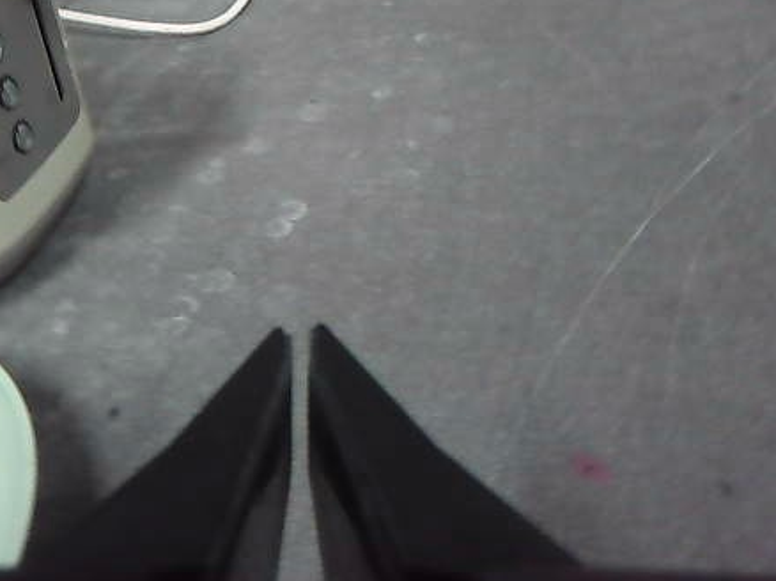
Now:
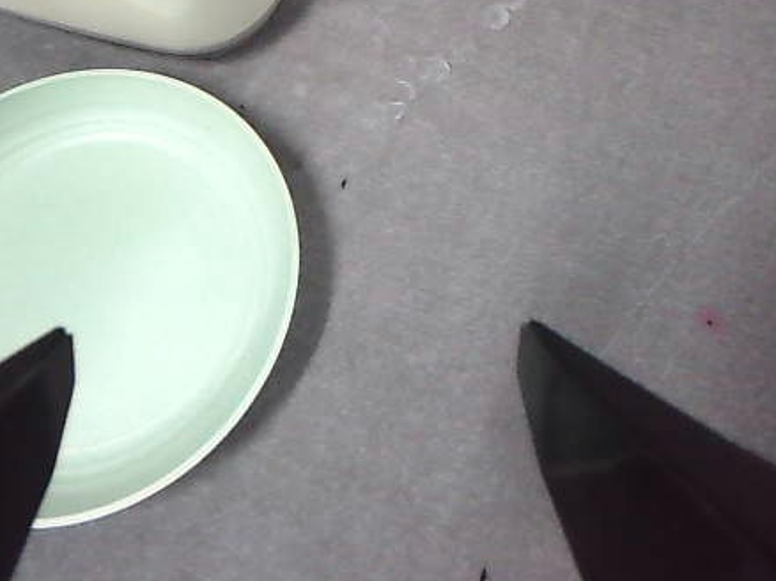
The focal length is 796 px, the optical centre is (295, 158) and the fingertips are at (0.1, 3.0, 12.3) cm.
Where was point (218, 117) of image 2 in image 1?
out of view
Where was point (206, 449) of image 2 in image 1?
out of view
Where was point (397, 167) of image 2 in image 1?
[181, 381]
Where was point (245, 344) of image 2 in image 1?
out of view
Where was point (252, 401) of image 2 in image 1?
out of view
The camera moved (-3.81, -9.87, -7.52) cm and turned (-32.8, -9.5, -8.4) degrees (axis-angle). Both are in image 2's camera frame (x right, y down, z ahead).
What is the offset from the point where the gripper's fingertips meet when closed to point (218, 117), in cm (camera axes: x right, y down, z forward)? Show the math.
Match in image 1: out of view, so can't triangulate
Depth ~ 36.8 cm
Right of the camera = (x - centre x) * depth / focal length = (218 - 295) * 36.8 / 796 = -3.6 cm
Down from the camera = (y - centre y) * depth / focal length = (117 - 158) * 36.8 / 796 = -1.9 cm
Offset = (right, down, depth) - fingertips = (-3.6, -1.9, 36.8) - (0.1, 3.0, 12.3) = (-3.7, -4.9, 24.5) cm
Is that point where the fingertips would close? no
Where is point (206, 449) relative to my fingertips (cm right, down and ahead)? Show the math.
Match in image 1: out of view, so can't triangulate
Depth ~ 29.5 cm
Right of the camera = (x - centre x) * depth / focal length = (206 - 295) * 29.5 / 796 = -3.3 cm
Down from the camera = (y - centre y) * depth / focal length = (449 - 158) * 29.5 / 796 = 10.8 cm
Offset = (right, down, depth) - fingertips = (-3.3, 10.8, 29.5) - (0.1, 3.0, 12.3) = (-3.4, 7.8, 17.2) cm
Is that point where the fingertips would close? no
